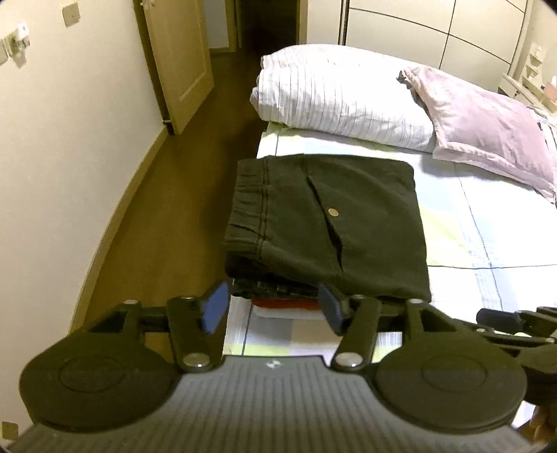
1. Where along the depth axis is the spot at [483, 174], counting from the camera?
64.7 cm or so.
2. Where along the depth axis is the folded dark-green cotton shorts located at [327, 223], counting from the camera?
31.9 cm or so.
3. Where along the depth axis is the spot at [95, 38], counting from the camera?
72.2 cm or so.
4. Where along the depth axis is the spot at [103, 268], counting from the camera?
108.5 cm or so.
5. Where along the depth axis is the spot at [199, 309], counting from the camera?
9.0 cm or so.
